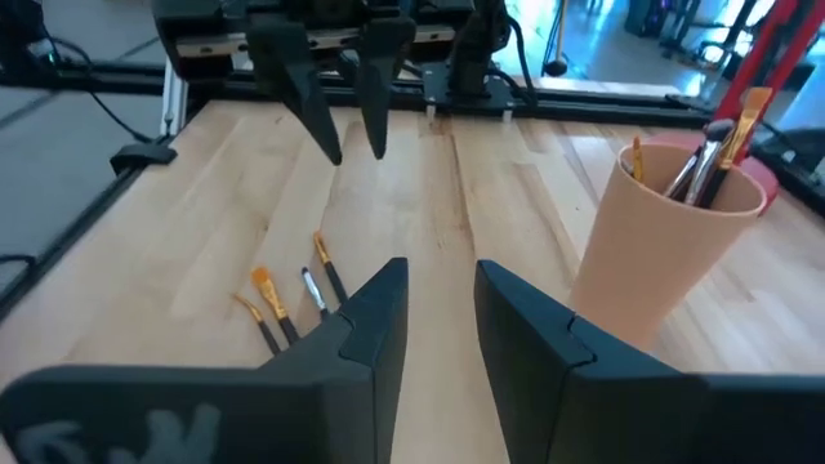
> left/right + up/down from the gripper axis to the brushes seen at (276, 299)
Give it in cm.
left by 10.8 centimeters / down by 9.7 centimeters
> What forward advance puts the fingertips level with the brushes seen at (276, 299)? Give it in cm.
approx. 17.3 centimeters
